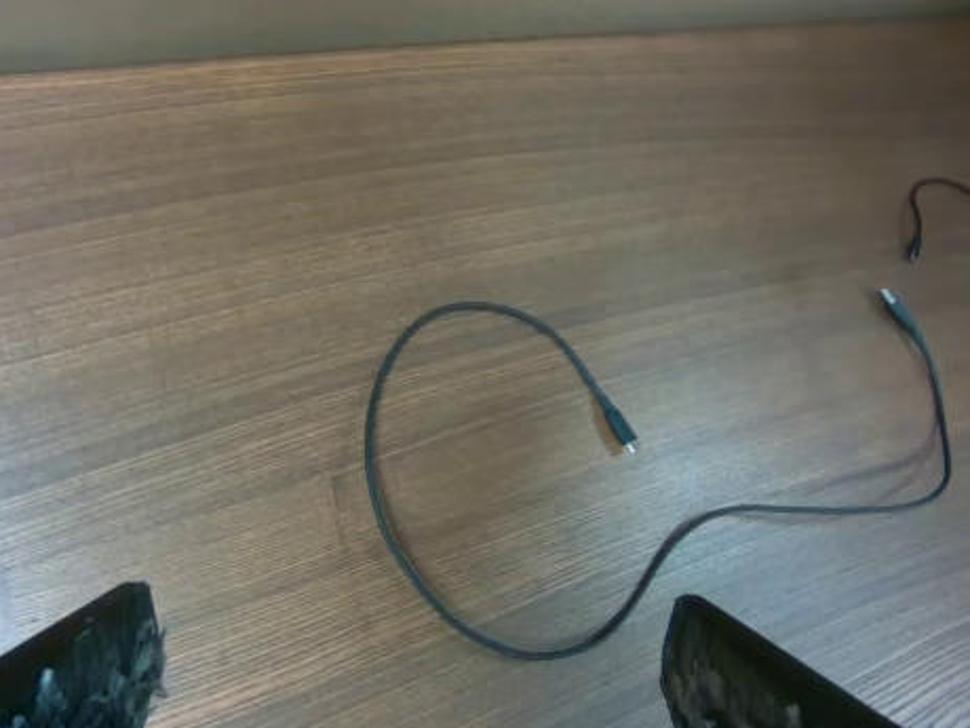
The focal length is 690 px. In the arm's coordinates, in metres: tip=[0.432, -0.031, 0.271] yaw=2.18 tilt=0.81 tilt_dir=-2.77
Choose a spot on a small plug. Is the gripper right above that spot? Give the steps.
Small plug: pixel (614, 414)
Spot straight below the gripper: (284, 616)
Error right in the picture ≈ 0.203 m
Error up in the picture ≈ 0.125 m
Picture right, in the arm's axes = (cos(yaw), sin(yaw)) = (cos(2.18), sin(2.18)) = (-0.572, 0.820)
Picture up, in the arm's axes = (-sin(yaw), cos(yaw)) = (-0.820, -0.572)
Move = error right × picture right + error up × picture up = 0.203 × (-0.572, 0.820) + 0.125 × (-0.820, -0.572) = (-0.219, 0.095) m
Goal = tip + move = (0.432, -0.031) + (-0.219, 0.095) = (0.213, 0.064) m
Length of the move = √((-0.219)² + 0.095²) = 0.239 m
Lined up (within 0.02 m)? 0.239 ≥ 0.02, so no
